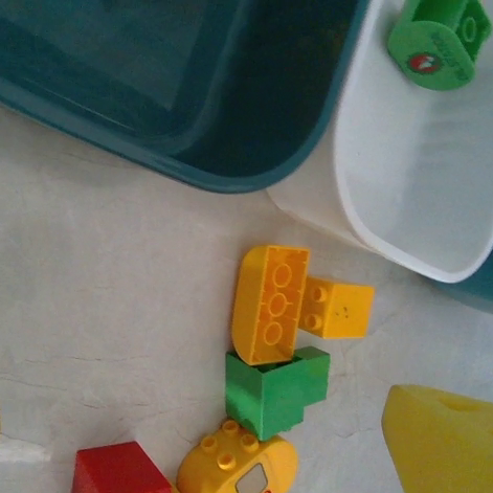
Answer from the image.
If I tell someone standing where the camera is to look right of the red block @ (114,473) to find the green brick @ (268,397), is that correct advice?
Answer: Yes
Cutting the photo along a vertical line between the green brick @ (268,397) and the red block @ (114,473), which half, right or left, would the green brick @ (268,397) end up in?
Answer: Right
